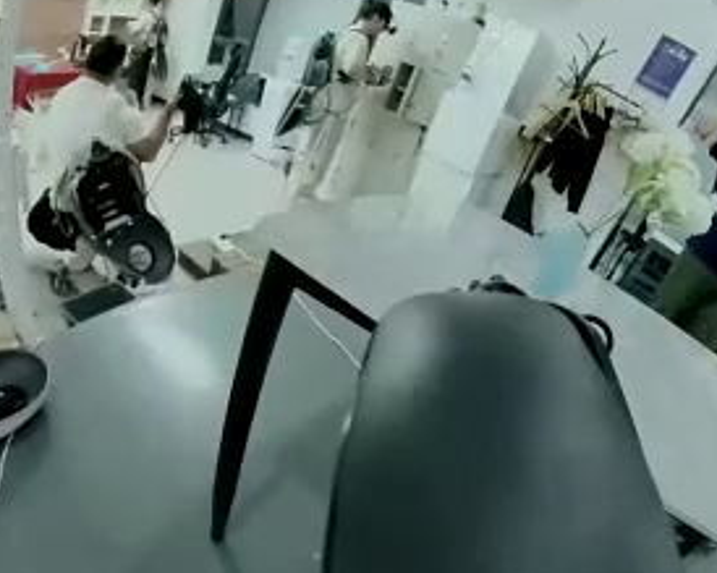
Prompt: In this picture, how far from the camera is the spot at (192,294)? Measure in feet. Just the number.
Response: 5.9

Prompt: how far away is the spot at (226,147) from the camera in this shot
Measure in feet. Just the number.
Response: 14.5

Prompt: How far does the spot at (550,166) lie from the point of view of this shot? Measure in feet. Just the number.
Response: 9.4

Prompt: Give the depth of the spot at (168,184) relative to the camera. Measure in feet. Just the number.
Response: 10.5

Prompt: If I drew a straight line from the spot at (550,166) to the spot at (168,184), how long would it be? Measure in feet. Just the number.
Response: 9.4

